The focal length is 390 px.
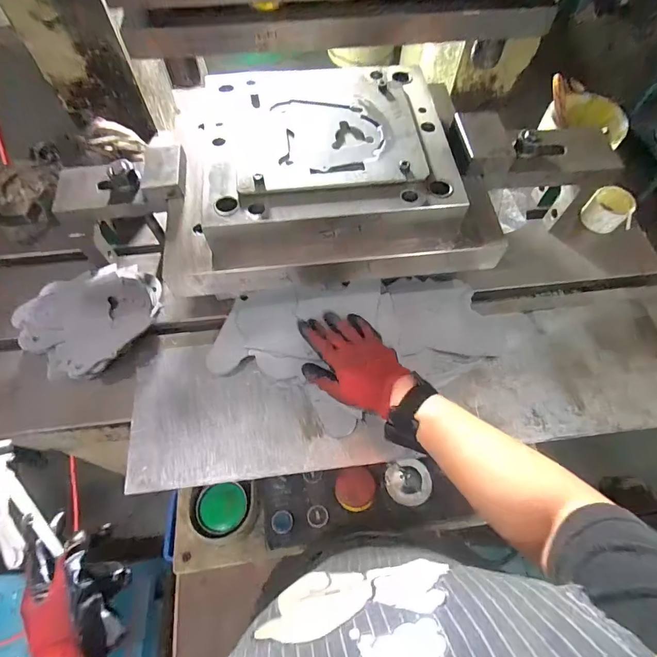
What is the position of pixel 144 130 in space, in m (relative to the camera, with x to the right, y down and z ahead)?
(-0.380, -0.408, 0.811)

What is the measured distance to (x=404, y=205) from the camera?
47.7 cm

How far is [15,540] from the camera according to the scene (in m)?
0.382

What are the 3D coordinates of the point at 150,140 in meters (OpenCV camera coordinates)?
(-0.362, -0.383, 0.799)

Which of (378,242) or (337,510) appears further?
(337,510)

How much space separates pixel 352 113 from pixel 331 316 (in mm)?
279

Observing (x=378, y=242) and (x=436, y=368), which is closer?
(x=378, y=242)

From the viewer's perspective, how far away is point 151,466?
524 millimetres

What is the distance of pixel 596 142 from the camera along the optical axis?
1.982ft

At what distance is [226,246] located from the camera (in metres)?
0.490

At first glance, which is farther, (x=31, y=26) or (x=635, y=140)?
(x=635, y=140)

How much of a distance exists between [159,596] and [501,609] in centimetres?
129.9

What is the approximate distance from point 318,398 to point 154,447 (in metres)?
0.233

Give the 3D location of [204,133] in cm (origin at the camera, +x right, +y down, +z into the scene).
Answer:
(-16.7, -26.3, 53.1)

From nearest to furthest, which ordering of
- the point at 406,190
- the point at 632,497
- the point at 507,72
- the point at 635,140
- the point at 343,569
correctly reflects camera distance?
the point at 343,569 < the point at 406,190 < the point at 507,72 < the point at 632,497 < the point at 635,140

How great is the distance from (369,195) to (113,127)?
499 mm

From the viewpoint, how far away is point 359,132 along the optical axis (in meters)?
0.520

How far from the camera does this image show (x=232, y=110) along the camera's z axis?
542 millimetres

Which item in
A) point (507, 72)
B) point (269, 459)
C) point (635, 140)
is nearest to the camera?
point (269, 459)

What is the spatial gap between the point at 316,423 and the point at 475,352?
0.260 m

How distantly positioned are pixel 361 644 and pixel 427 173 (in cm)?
46.5

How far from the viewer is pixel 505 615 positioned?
0.701 feet

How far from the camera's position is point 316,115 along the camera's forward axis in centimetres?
53.7
